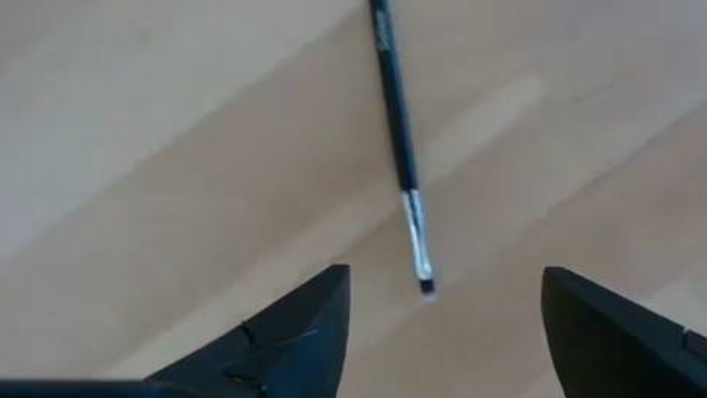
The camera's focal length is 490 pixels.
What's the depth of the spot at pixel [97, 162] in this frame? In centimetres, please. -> 15.9 centimetres
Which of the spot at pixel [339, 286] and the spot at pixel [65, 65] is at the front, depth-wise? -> the spot at pixel [339, 286]
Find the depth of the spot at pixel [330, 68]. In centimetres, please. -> 15.7 centimetres
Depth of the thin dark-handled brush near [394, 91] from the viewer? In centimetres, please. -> 15.5 centimetres
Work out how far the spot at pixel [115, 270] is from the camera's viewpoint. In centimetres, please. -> 16.3 centimetres
